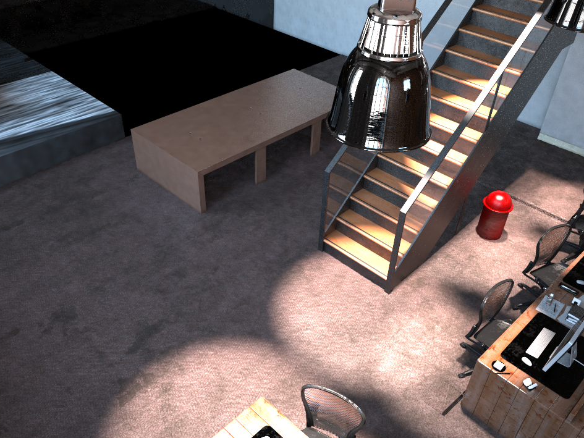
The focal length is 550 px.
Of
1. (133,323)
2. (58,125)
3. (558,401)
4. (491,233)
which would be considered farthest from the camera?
(58,125)

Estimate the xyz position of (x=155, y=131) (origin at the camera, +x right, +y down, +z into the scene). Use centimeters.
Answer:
(-210, -135, 848)

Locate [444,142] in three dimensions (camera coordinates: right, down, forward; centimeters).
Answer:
(202, -101, 724)

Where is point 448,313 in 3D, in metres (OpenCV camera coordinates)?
(1.92, 1.16, 6.66)

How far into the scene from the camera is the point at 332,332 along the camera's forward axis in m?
6.37

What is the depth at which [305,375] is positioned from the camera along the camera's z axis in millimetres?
5879

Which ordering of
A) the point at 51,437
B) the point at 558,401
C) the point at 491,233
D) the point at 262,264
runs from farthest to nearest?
the point at 491,233 > the point at 262,264 > the point at 51,437 > the point at 558,401

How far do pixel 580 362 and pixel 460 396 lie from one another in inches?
48.0

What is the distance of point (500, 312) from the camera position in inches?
264

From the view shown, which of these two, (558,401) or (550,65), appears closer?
(558,401)

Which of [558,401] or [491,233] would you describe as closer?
[558,401]

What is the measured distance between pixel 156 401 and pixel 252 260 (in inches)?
92.1

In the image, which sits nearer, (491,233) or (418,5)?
(491,233)

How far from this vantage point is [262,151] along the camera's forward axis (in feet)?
27.7

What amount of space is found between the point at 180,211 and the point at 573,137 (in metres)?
7.07

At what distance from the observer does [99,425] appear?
210 inches

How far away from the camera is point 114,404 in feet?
18.1

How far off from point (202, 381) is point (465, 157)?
4.07 metres

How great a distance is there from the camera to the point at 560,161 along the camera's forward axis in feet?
31.6

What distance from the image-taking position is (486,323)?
6558mm

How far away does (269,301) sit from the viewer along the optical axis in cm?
673

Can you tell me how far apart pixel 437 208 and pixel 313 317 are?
2.06 m

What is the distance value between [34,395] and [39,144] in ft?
14.6
